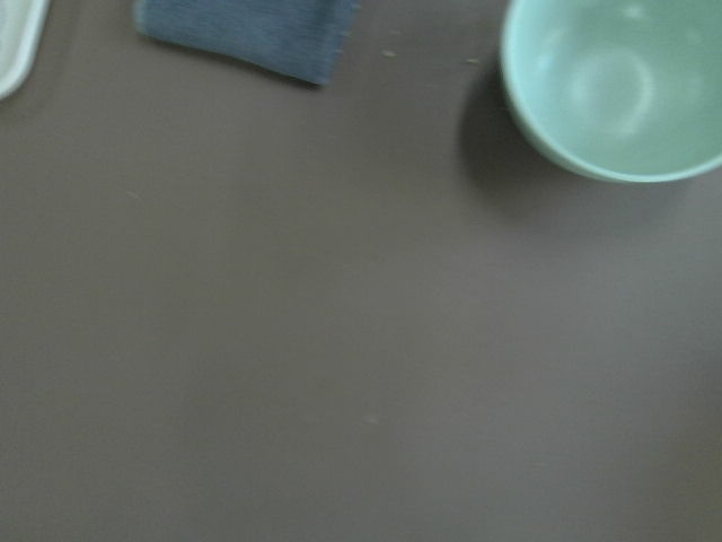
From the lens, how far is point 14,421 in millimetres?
314

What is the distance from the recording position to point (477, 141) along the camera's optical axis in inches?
12.01

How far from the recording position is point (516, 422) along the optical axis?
29.9 cm

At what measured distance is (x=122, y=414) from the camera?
0.311m

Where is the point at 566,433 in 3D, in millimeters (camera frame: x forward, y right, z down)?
(297, 116, 93)

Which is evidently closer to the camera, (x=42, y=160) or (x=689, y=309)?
(x=689, y=309)

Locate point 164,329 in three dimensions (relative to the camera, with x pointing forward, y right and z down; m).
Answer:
(0.312, -0.118, 0.036)

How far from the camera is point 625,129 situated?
0.963ft

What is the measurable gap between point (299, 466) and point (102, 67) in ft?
0.881

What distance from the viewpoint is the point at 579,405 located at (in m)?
0.297

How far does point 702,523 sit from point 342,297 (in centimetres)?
24.0

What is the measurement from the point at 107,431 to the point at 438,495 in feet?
0.651

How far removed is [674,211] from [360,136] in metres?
0.186

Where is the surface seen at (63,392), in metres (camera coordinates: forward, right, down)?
(0.313, -0.180, 0.074)

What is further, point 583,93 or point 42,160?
point 42,160

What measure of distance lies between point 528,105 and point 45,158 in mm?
289

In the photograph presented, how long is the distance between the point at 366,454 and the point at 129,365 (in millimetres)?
150

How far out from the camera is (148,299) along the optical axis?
0.313m

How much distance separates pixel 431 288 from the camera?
304 mm

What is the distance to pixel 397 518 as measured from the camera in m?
0.300

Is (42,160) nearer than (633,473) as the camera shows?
No
